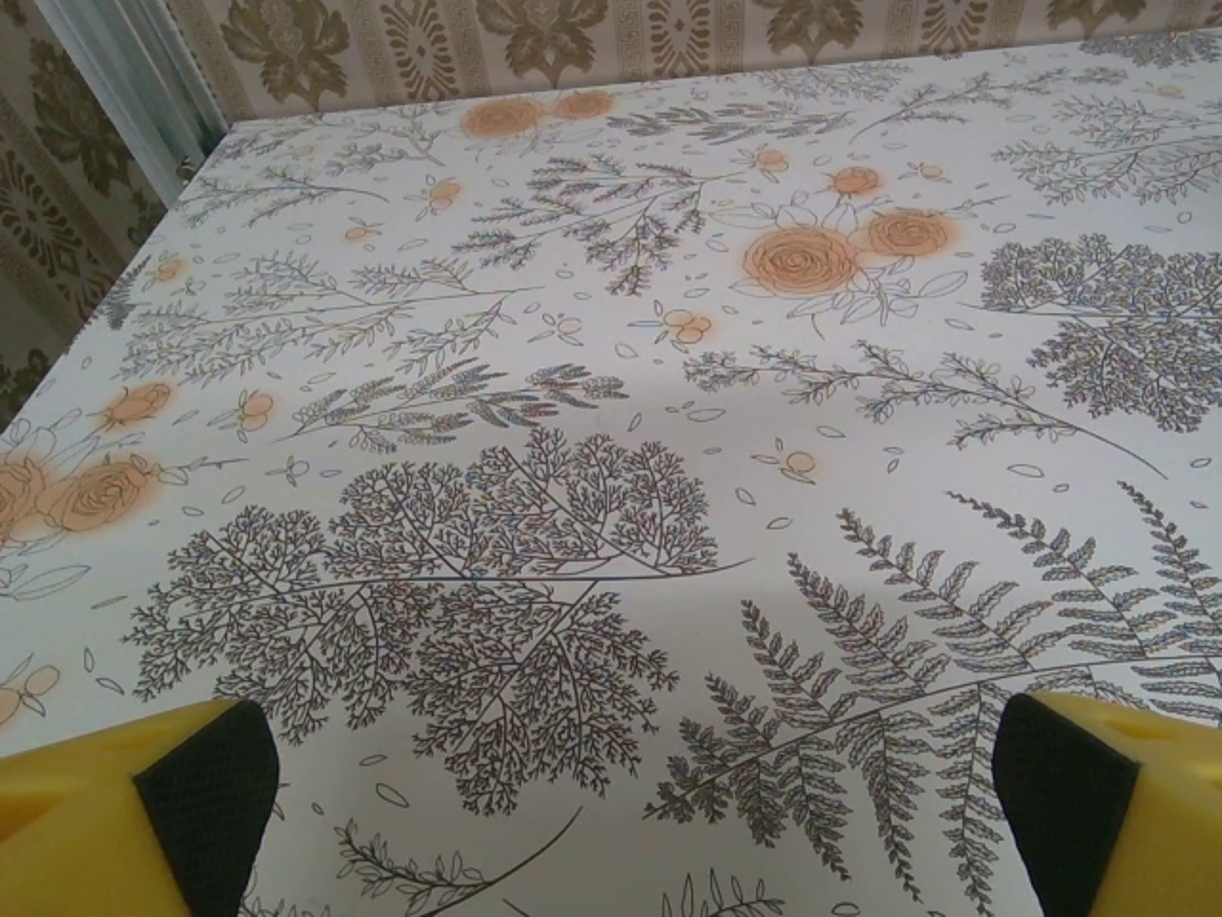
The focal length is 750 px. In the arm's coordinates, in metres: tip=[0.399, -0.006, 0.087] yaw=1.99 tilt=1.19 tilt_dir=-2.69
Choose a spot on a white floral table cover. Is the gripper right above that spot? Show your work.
White floral table cover: at (634, 467)
Where the gripper would land: (666, 874)
Error right in the image ≈ -0.004 m
Error up in the image ≈ 0.104 m
Image right, in the arm's axes = (cos(yaw), sin(yaw)) = (cos(1.99), sin(1.99)) = (-0.407, 0.913)
Image up, in the arm's axes = (-sin(yaw), cos(yaw)) = (-0.913, -0.407)
Move = error right × image right + error up × image up = -0.004 × (-0.407, 0.913) + 0.104 × (-0.913, -0.407) = (-0.093, -0.046) m
Goal = tip + move = (0.399, -0.006) + (-0.093, -0.046) = (0.306, -0.052) m
Distance to move = √((-0.093)² + (-0.046)²) = 0.104 m
Lined up (within 0.02 m)? 0.104 ≥ 0.02, so no
